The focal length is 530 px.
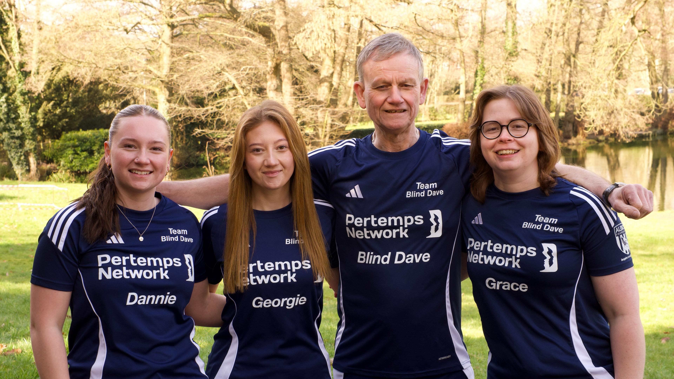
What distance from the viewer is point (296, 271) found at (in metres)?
2.76

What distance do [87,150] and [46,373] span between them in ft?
80.9

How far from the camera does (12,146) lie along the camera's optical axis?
24.0 metres

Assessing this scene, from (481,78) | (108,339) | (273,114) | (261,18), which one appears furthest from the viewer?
(481,78)

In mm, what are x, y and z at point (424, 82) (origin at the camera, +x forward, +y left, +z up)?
(3234, -534, 647)

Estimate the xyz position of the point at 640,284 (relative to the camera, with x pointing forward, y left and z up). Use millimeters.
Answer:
(9852, -5615, -1751)

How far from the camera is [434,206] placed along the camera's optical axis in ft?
9.74

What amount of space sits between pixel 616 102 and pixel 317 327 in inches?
609

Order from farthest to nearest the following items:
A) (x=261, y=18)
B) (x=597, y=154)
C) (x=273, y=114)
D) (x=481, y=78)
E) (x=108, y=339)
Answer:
1. (x=597, y=154)
2. (x=481, y=78)
3. (x=261, y=18)
4. (x=273, y=114)
5. (x=108, y=339)

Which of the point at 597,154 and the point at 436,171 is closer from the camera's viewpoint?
the point at 436,171

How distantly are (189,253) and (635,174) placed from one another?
80.7 feet

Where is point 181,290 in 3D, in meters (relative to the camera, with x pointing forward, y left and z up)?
(2.61, 0.76, -0.49)

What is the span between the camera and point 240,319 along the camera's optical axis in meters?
2.73

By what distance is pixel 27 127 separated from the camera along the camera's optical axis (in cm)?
2419

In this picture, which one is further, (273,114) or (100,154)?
(100,154)

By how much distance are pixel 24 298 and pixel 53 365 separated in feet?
19.8

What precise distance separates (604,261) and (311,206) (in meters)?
1.48

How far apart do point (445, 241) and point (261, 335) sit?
3.69ft

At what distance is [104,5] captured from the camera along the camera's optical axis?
18578mm

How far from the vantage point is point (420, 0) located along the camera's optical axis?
17.0 m

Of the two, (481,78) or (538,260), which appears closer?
(538,260)

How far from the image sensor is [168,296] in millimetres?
2547

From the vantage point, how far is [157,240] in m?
2.61
